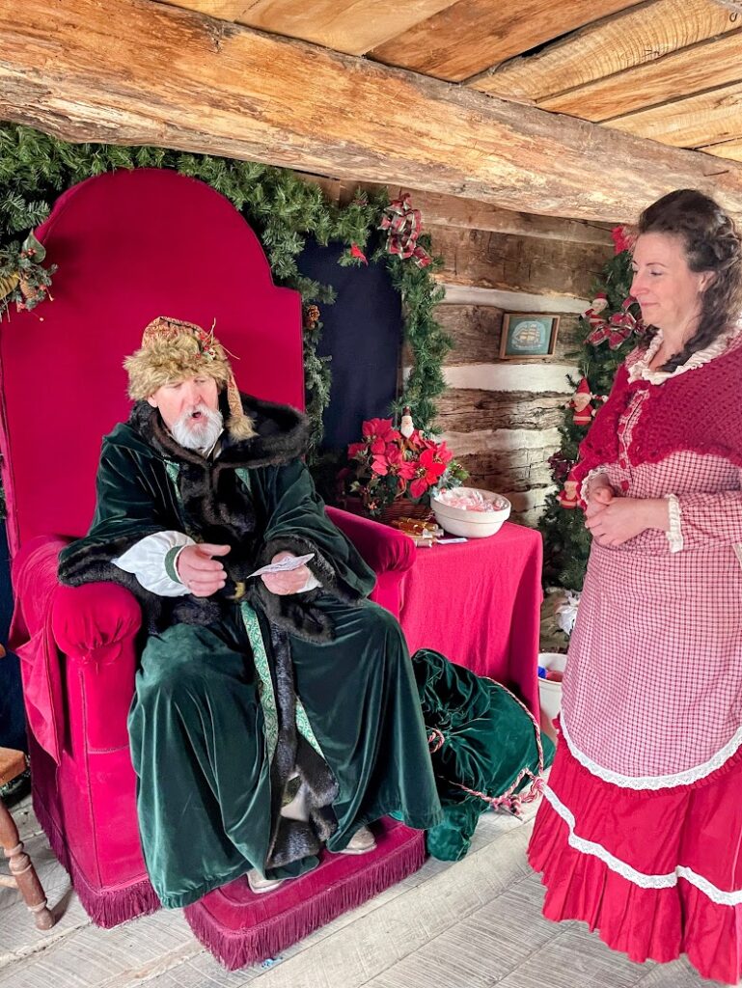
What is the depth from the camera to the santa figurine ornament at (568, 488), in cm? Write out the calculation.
Edge pixels: (569, 472), (575, 508)
Actual size across the line of sight ~ 18.0 cm
Size in the image = sqrt((575 - 569)**2 + (508 - 472)**2) = 36 px
Focal length ~ 740 px
Depth = focal length * actual size / size in the image = 740 * 18.0 / 36 = 370.0 cm
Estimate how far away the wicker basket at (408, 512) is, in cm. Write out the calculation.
Edge pixels: (377, 518), (431, 510)
Actual size across the line of sight ~ 23.5 cm
Size in the image = sqrt((431 - 377)**2 + (518 - 510)**2) = 55 px
Depth = focal length * actual size / size in the image = 740 * 23.5 / 55 = 316.2 cm
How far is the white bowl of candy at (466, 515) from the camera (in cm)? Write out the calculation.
Edge pixels: (430, 500), (510, 515)
Actual size across the line of sight ~ 34.1 cm
Size in the image = sqrt((510 - 430)**2 + (515 - 500)**2) = 81 px
Depth = focal length * actual size / size in the image = 740 * 34.1 / 81 = 311.5 cm
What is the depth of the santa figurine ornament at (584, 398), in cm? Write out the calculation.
Edge pixels: (581, 377), (586, 425)
Actual size across the line of sight ~ 24.9 cm
Size in the image = sqrt((586 - 581)**2 + (425 - 377)**2) = 48 px
Depth = focal length * actual size / size in the image = 740 * 24.9 / 48 = 383.9 cm
